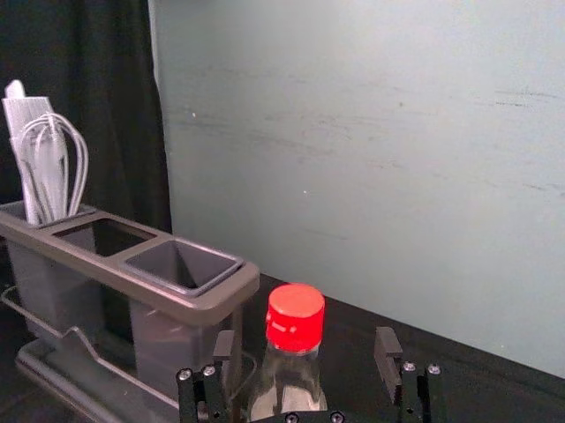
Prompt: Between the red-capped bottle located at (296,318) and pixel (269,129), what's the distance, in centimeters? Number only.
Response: 66.6

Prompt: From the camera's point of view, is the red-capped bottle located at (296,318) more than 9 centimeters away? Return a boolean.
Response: true

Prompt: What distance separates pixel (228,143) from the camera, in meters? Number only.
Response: 0.849

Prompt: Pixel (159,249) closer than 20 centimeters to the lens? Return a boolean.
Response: false

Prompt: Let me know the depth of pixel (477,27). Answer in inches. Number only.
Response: 21.8

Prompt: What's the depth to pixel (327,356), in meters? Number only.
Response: 0.378

